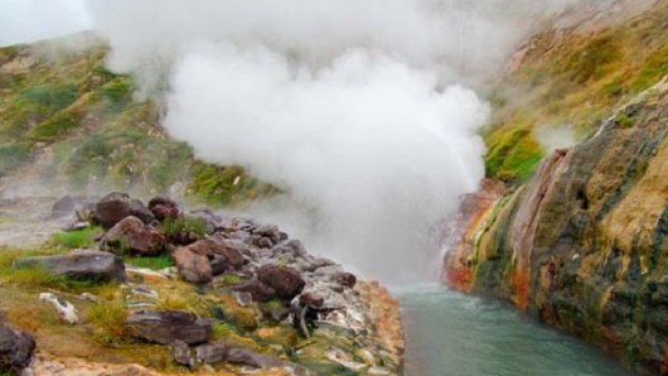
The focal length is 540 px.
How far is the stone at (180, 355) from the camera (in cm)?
596.5
